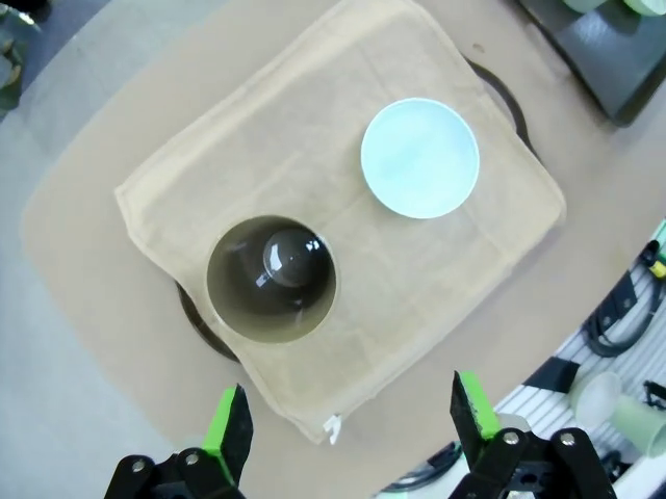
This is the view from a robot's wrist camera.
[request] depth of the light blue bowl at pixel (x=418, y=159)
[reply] Around 33.6 centimeters
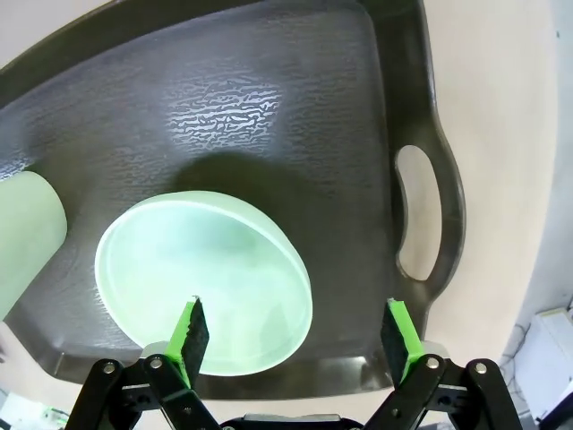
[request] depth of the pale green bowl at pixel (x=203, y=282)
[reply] Around 19.2 centimeters
